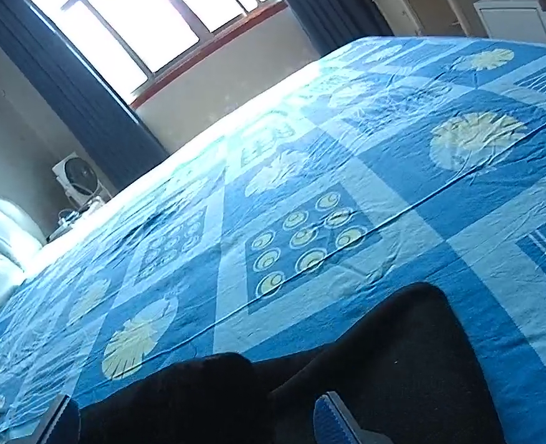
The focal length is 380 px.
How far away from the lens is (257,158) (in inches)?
30.71

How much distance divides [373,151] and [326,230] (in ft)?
0.524

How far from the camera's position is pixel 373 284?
286 millimetres

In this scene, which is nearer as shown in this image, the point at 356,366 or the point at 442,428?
the point at 442,428

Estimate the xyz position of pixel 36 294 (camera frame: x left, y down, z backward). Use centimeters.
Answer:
(78.5, 21.8, -107.9)

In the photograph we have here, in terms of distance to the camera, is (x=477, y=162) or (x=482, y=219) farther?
(x=477, y=162)

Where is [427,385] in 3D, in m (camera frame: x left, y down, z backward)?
(-0.073, 0.069, -0.152)

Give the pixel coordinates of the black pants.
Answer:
(208,442)

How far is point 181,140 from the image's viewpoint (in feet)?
10.218

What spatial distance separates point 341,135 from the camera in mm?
609

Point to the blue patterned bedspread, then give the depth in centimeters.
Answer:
(476, 205), 29.0 centimeters

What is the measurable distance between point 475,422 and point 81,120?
324.1 cm

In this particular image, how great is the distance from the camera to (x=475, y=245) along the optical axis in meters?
0.256

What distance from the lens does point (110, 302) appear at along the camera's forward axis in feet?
1.945

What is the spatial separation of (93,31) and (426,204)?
336.5 centimetres

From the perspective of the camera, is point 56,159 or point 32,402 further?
point 56,159

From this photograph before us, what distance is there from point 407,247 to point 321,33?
9.510 feet

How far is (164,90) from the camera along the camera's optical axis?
9.699 feet

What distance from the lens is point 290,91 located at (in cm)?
124.6
